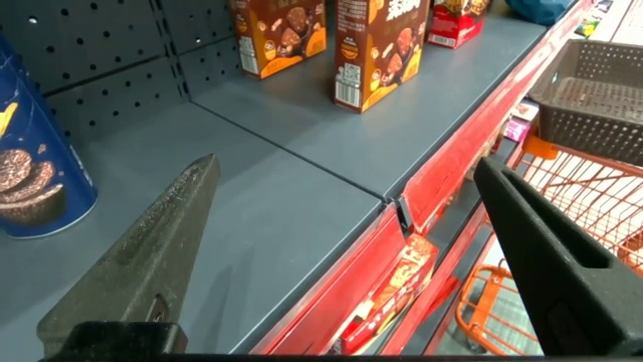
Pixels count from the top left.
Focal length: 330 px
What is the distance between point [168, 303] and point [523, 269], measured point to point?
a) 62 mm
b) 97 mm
b
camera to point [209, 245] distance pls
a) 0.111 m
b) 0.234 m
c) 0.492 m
b
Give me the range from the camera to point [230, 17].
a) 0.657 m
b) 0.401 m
b
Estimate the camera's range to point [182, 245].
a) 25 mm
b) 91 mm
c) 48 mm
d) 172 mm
b
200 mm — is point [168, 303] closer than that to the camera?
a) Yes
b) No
a
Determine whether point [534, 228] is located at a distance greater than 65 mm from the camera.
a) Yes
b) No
a
